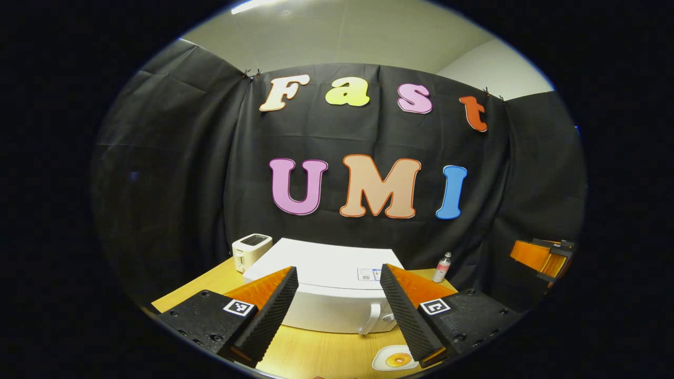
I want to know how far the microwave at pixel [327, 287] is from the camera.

Approximately 12.0 inches

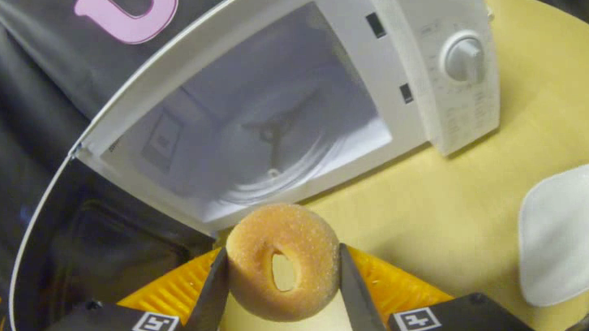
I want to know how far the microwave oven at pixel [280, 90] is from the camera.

Approximately 16.2 inches

